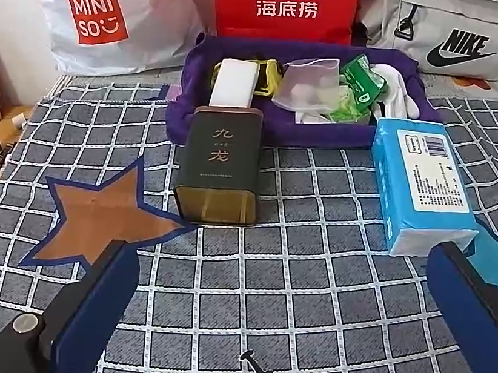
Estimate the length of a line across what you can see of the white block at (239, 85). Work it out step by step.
Actual span ≈ 5.4 cm
Edges: (215, 80), (254, 88)
Span in the image = √((254 − 215)² + (88 − 80)²) = 40 px
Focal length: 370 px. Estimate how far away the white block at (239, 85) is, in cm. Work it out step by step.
Depth = focal length × actual span / span in the image = 370 × 5.4 / 40 = 50.0 cm
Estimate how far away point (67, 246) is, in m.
0.33
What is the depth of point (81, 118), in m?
0.47
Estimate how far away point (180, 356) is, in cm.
27.3
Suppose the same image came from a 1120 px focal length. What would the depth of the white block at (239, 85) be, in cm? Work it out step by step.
Depth = focal length × actual span / span in the image = 1120 × 5.4 / 40 = 151.2 cm
